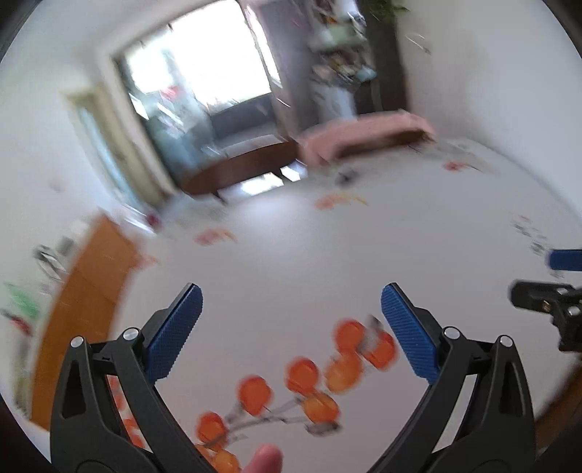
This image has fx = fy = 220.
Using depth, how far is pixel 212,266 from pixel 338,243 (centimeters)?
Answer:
27.9 centimeters
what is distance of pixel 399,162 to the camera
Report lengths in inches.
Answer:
23.4 inches
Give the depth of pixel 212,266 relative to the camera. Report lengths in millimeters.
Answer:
475 millimeters
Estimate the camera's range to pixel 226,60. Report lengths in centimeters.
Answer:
222.6 centimeters
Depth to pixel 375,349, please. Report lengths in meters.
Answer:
0.265 meters
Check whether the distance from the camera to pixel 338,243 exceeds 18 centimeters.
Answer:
yes
